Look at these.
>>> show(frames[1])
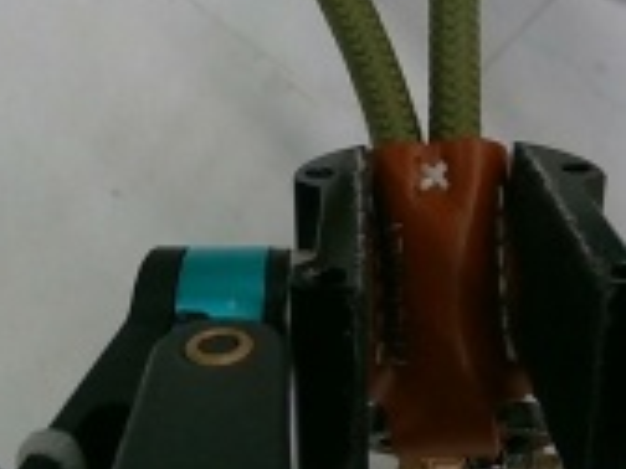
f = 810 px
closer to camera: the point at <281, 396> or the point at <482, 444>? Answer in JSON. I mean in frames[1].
{"value": "point at <281, 396>"}

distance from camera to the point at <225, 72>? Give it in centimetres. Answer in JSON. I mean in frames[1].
{"value_cm": 17.6}

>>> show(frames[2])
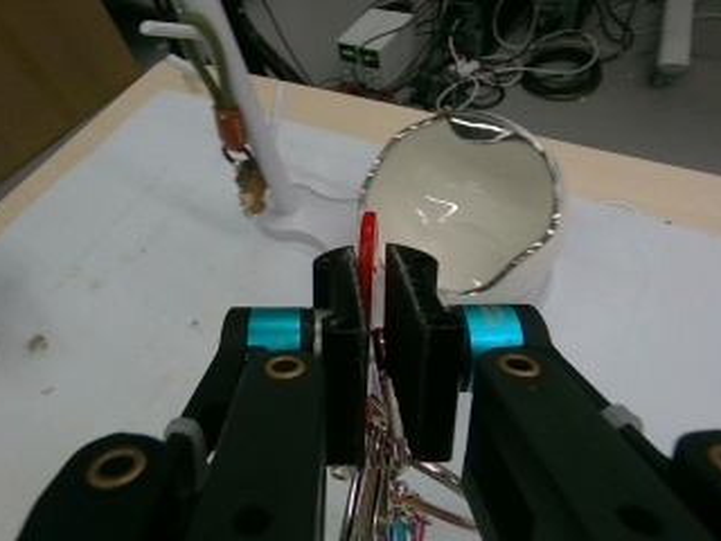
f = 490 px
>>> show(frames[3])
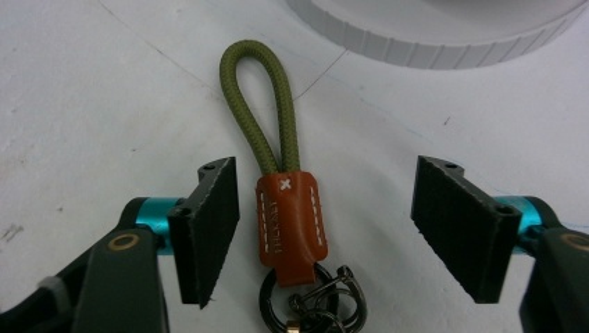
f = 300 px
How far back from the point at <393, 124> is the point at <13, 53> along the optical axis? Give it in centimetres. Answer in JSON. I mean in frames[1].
{"value_cm": 8.9}

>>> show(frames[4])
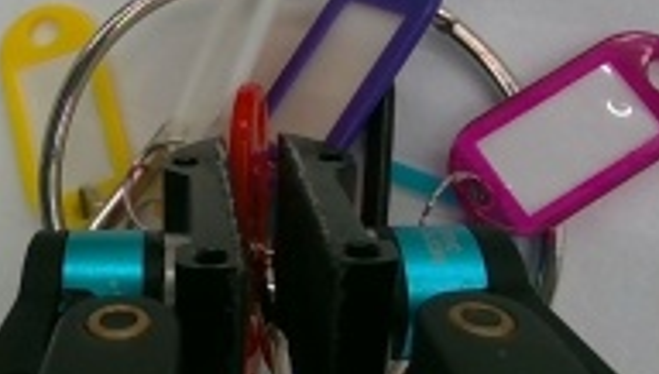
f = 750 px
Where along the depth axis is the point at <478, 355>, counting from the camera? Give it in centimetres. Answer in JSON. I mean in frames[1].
{"value_cm": 9.2}

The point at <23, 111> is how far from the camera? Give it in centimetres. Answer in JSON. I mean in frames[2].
{"value_cm": 162.7}

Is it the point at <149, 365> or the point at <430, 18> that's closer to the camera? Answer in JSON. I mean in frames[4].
{"value": "point at <149, 365>"}

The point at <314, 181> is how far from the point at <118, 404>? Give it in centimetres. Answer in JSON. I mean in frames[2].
{"value_cm": 26.5}

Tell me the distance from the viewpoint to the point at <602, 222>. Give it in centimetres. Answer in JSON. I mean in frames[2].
{"value_cm": 39.9}

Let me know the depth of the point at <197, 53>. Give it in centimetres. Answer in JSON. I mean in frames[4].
{"value_cm": 14.3}

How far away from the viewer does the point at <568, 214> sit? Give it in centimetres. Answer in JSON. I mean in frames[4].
{"value_cm": 13.9}

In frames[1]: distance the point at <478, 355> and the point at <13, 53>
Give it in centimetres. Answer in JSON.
{"value_cm": 13.8}

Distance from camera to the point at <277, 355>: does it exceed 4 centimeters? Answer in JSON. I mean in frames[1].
{"value": true}

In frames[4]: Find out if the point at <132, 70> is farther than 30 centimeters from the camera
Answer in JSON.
{"value": false}

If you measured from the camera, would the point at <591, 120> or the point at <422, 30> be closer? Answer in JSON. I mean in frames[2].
{"value": "point at <591, 120>"}

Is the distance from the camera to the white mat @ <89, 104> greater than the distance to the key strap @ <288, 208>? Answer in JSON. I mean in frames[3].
{"value": true}

